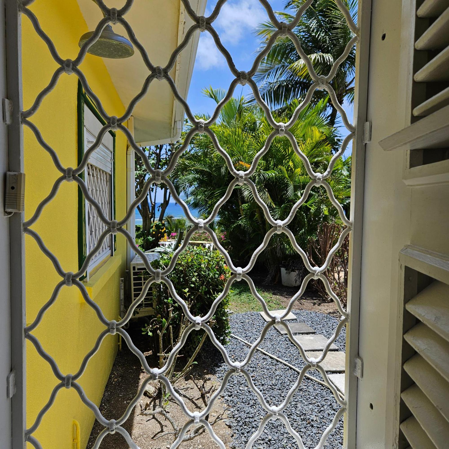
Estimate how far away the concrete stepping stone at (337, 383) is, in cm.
285.4
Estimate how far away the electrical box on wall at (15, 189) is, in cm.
69.7
